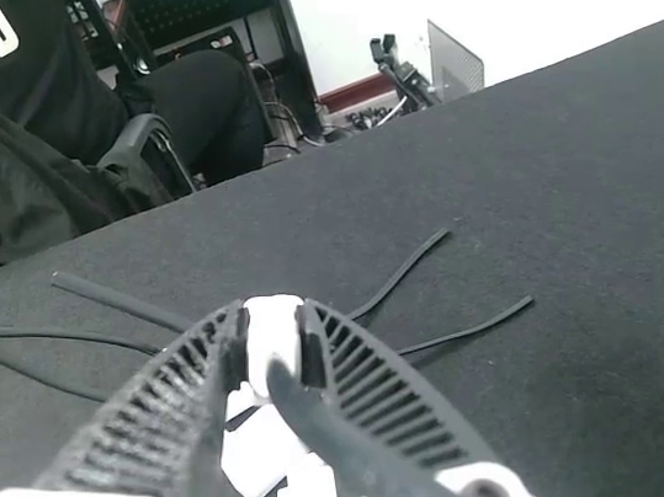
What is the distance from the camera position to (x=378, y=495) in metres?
0.08

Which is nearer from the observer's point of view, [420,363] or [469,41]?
[420,363]

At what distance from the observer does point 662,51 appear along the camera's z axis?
1.367ft

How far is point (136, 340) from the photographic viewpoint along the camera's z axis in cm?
35.9

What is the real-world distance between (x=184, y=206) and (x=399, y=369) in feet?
1.21

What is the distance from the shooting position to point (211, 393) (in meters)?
0.10

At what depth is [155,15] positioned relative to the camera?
1.43 m

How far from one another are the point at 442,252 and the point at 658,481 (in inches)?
6.20

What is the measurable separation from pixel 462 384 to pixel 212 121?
2.632 ft

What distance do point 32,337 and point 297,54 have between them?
1.22m

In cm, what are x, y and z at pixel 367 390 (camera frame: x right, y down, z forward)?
(0.6, 2.6, 10.2)

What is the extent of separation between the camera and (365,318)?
32.4 centimetres

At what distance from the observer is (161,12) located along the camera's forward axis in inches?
56.23

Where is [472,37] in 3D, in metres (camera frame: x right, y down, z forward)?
(0.261, -0.394, 1.051)

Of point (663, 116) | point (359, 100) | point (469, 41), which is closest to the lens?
point (663, 116)

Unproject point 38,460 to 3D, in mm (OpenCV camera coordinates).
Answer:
(-167, 121, 315)

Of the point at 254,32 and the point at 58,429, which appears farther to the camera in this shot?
the point at 254,32

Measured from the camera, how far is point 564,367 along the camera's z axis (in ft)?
0.90

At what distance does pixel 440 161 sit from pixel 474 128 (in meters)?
0.04

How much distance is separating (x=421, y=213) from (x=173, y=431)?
297 millimetres

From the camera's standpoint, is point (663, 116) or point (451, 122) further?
point (451, 122)

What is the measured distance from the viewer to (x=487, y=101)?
1.416 feet

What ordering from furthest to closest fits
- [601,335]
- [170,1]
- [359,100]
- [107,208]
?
[359,100], [170,1], [107,208], [601,335]
